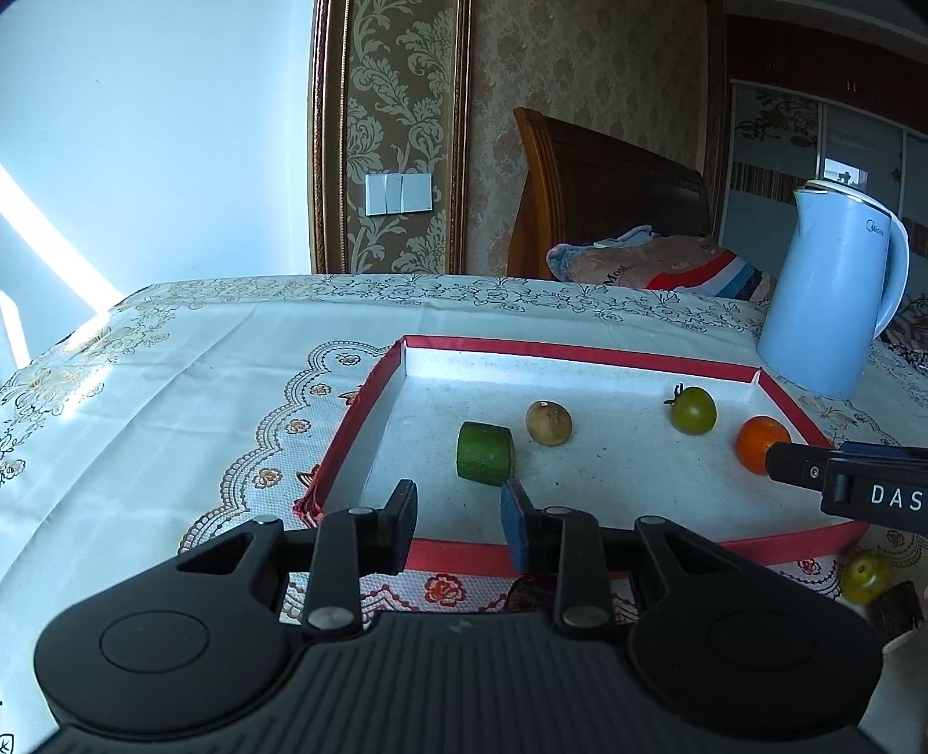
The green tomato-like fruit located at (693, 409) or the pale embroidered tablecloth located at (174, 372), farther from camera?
the pale embroidered tablecloth

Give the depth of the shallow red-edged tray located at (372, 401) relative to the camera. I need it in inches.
10.5 inches

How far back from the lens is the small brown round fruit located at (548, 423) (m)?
0.263 metres

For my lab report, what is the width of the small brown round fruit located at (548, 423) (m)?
0.030 metres

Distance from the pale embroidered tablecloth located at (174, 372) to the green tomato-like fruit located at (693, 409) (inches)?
16.8 inches

